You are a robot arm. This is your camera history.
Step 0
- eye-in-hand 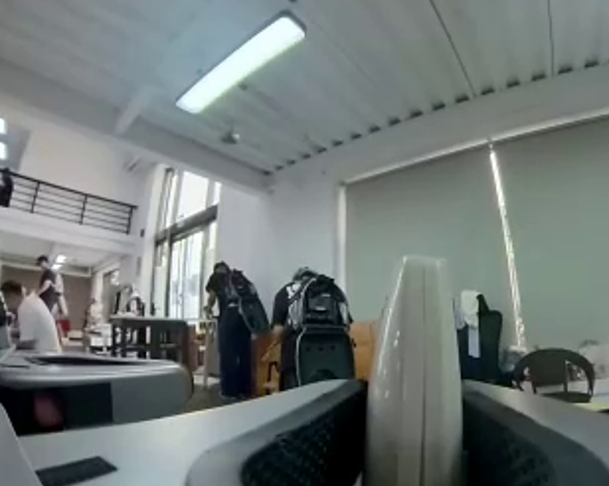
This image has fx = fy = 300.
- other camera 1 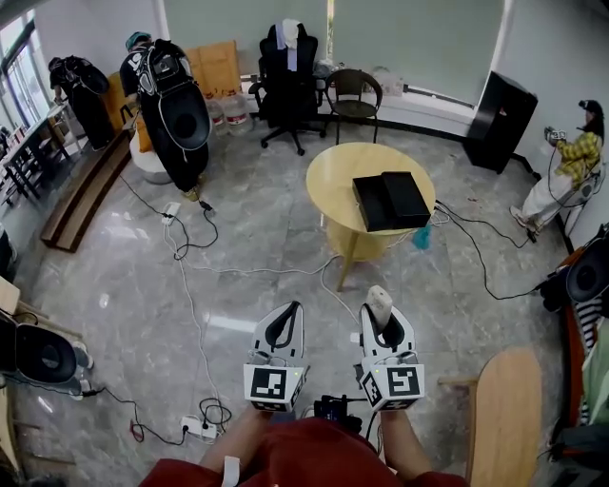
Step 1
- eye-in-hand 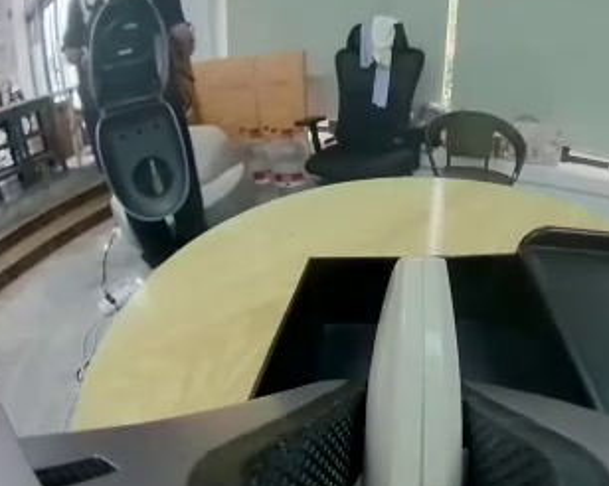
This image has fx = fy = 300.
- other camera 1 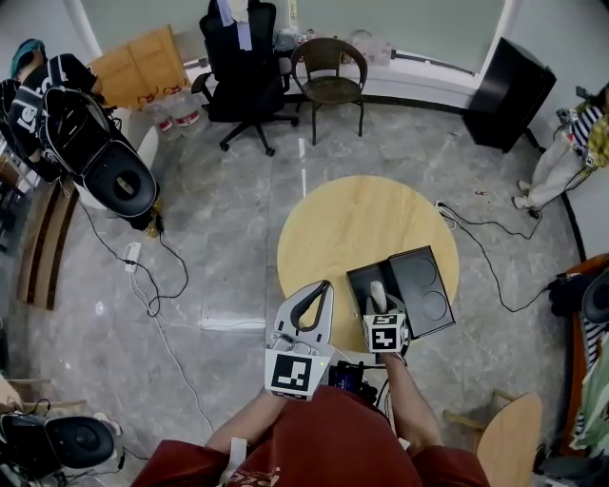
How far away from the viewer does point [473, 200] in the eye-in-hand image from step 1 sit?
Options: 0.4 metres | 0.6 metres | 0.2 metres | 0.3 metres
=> 0.4 metres
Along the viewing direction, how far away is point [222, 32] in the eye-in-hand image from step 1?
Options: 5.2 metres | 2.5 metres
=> 2.5 metres
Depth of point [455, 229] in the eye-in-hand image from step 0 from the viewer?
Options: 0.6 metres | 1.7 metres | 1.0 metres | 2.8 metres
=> 2.8 metres
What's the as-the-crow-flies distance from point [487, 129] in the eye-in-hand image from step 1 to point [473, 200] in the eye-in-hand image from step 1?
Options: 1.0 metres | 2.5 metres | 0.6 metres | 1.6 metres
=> 1.6 metres
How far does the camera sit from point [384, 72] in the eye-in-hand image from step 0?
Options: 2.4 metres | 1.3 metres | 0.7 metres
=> 2.4 metres
